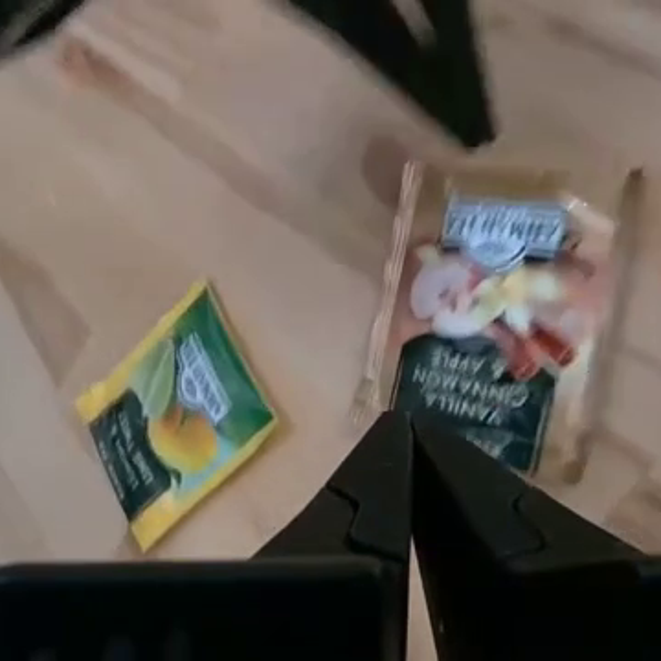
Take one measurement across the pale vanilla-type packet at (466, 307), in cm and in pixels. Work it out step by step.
True size: about 6.1 cm
Opposite edges: (385, 290), (608, 337)
Size in pixels = sqrt((608 - 385)^2 + (337 - 290)^2) = 228 px
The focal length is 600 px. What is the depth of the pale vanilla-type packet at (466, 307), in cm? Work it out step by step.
Distance = focal length * true size / size in pixels = 600 * 6.1 / 228 = 16.1 cm
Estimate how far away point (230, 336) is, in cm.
20.1
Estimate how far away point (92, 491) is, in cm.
23.2
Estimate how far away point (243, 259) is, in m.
0.204
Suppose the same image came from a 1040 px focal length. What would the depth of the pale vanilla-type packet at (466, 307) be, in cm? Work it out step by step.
Distance = focal length * true size / size in pixels = 1040 * 6.1 / 228 = 27.8 cm
